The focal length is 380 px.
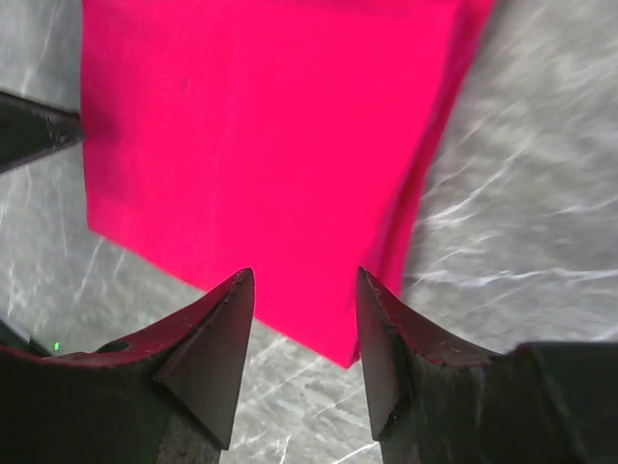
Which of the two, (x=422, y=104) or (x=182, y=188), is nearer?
(x=422, y=104)

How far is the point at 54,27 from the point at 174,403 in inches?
13.85

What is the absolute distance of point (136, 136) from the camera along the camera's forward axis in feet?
0.863

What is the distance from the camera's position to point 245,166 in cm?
23.6

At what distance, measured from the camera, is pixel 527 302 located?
0.673ft

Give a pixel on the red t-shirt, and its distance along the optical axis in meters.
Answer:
[262,145], 0.227 meters

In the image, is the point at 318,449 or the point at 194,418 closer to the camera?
the point at 194,418

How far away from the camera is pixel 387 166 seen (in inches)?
7.90

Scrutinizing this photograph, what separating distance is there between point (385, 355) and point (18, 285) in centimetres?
53.9

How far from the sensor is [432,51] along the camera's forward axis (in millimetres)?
177

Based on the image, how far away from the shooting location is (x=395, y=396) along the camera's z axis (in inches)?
2.80

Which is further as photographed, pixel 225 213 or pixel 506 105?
pixel 225 213

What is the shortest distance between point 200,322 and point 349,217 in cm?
13.8

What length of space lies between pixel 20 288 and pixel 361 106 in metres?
0.485

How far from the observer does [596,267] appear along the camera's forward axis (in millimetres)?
186

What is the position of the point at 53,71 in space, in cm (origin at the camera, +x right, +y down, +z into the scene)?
(-22.1, -13.3, 31.5)

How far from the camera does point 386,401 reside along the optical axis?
80 millimetres

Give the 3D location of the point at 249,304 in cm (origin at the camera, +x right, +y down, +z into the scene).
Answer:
(-2.5, 2.8, 14.0)
